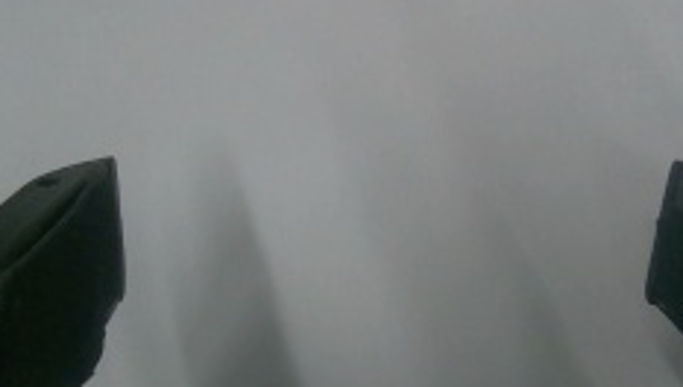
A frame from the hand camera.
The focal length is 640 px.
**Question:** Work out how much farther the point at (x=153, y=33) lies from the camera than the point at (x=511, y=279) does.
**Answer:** 3.2 cm

